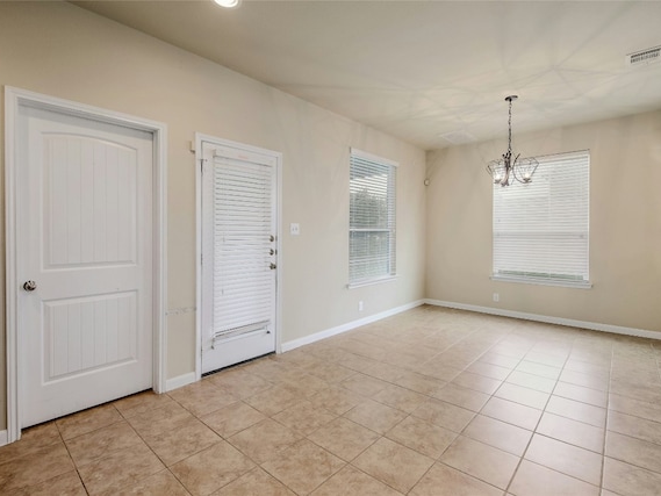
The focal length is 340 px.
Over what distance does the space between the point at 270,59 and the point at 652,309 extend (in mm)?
5344

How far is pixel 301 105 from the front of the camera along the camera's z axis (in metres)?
3.81

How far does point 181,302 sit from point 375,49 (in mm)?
2695

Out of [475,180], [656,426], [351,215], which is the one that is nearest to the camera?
[656,426]

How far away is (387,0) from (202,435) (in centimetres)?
311

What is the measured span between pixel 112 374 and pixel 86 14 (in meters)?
2.61

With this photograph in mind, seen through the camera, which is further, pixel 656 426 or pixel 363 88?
pixel 363 88

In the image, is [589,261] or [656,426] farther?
[589,261]

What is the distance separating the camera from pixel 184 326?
2.86 m

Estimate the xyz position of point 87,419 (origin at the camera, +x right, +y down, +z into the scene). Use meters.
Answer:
(-1.70, 1.20, 2.30)

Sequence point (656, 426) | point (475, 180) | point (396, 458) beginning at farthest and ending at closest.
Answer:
point (475, 180)
point (656, 426)
point (396, 458)

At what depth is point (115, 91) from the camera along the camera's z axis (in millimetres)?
2440

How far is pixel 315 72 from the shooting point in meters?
3.19

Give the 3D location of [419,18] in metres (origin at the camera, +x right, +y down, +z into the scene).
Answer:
(0.64, -1.65, 2.42)

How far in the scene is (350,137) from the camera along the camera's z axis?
447cm

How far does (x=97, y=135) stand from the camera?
7.94ft

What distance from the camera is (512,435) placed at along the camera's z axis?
2.22m

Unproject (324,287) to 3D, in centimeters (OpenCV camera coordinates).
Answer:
(-8, 49, 418)

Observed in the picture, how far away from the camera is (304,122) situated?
3.86 m

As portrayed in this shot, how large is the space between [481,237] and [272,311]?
12.5 feet

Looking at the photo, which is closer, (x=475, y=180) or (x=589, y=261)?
(x=589, y=261)

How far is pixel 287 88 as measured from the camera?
3.54 meters

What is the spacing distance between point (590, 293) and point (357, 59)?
4.38m
